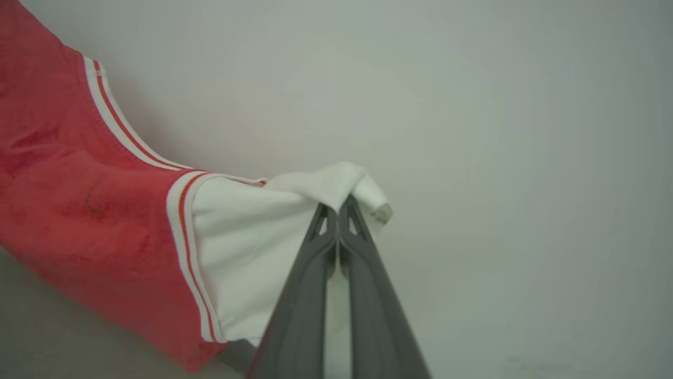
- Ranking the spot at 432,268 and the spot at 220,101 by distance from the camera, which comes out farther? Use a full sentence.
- In terms of distance to the camera, between the spot at 432,268 and the spot at 220,101 the larger belongs to the spot at 432,268.
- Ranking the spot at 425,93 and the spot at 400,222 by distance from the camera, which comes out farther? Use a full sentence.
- In terms of distance to the camera, between the spot at 425,93 and the spot at 400,222 the larger belongs to the spot at 400,222.
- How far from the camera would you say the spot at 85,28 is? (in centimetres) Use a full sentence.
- The distance from the camera to the spot at 85,28 is 24.6 centimeters.
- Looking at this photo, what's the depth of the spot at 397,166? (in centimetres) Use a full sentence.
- The range from the camera to the spot at 397,166 is 25.4 centimeters.
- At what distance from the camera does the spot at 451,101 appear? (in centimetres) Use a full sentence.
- The camera is separated from the spot at 451,101 by 22.1 centimeters.
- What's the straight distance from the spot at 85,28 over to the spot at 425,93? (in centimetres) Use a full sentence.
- In the real scene, the spot at 85,28 and the spot at 425,93 are separated by 34.3 centimeters, point to point.
